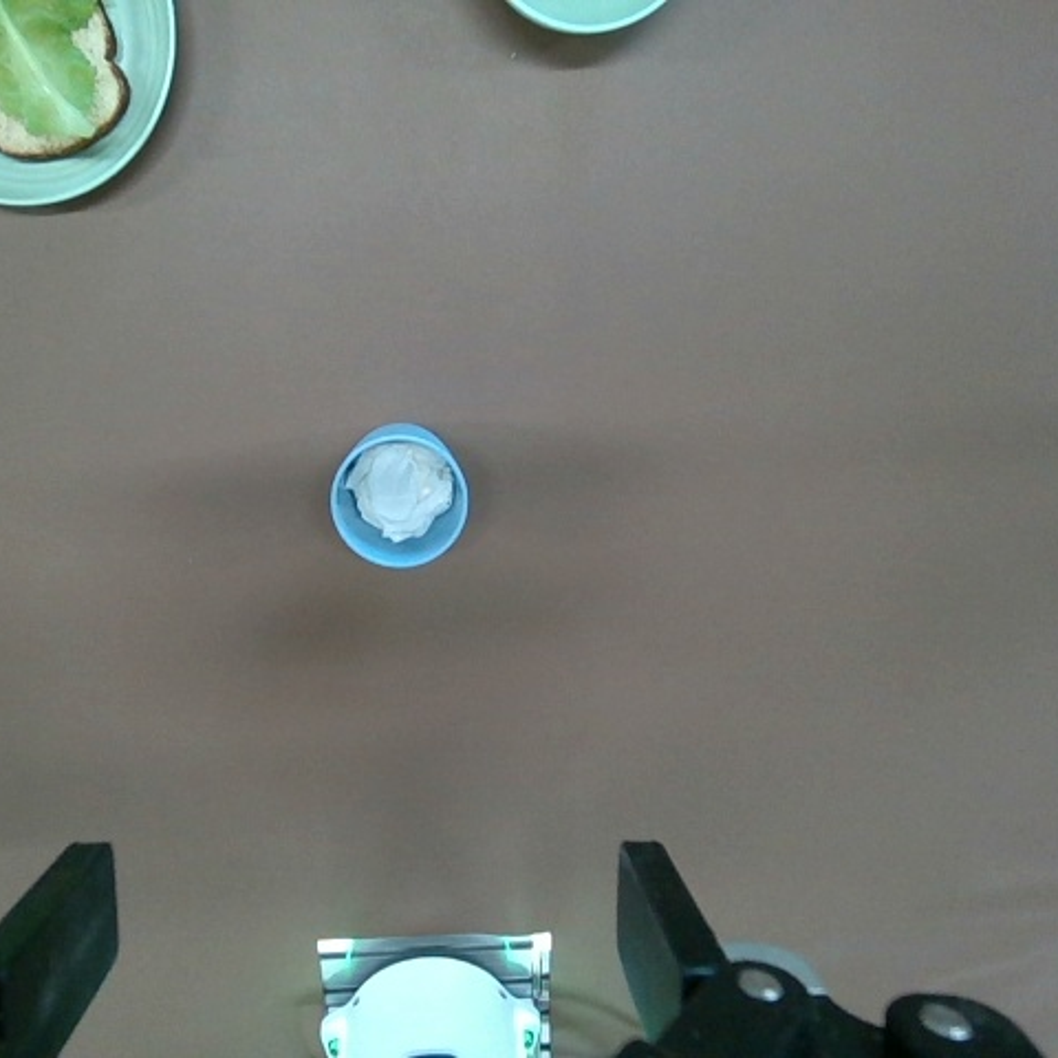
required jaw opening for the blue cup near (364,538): 8.8 cm
